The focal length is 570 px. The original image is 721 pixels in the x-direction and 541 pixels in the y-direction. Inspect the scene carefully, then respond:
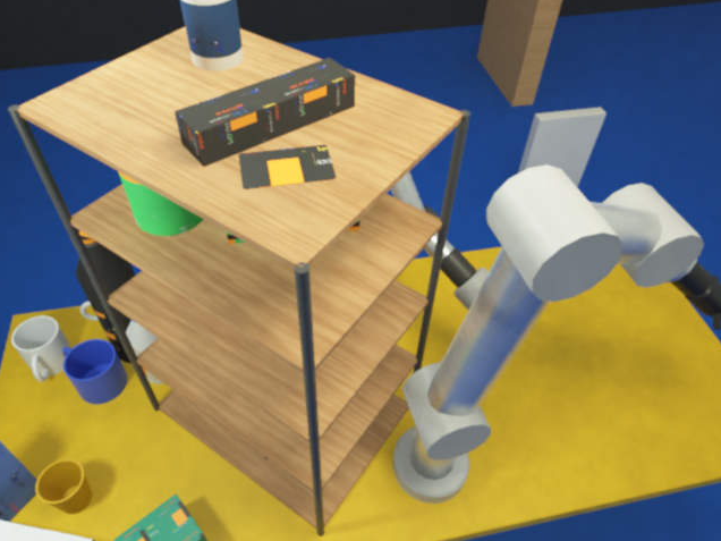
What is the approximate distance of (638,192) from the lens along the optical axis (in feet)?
2.557

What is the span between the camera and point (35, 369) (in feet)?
3.369

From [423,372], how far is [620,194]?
14.69 inches

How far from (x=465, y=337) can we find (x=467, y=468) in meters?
0.357

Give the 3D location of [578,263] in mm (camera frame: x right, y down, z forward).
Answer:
(216, -7, 564)

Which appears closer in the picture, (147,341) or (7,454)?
(7,454)

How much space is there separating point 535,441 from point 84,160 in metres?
2.366

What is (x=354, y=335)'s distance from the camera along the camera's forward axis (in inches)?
31.06

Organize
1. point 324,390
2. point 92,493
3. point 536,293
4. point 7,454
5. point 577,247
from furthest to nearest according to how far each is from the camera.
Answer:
point 92,493, point 7,454, point 324,390, point 536,293, point 577,247

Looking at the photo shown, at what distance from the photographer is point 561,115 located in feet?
6.388

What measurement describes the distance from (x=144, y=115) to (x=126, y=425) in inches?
25.80

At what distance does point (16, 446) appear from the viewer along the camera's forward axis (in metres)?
0.998

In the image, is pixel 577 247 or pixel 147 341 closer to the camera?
pixel 577 247

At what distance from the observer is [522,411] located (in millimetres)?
1071

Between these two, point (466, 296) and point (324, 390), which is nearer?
point (324, 390)

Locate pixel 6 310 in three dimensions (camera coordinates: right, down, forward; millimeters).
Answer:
(-1252, 141, 2011)

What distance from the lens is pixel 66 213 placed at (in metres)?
0.694

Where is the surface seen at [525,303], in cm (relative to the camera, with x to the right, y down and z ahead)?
(18.2, 3.6, 62.7)

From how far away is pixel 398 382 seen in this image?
918 millimetres

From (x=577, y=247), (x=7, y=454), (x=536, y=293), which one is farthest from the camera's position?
(x=7, y=454)

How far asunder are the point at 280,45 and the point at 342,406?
45.3 cm

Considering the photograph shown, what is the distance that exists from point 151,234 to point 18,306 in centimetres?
165.1

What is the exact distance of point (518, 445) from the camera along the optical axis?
102.5 cm
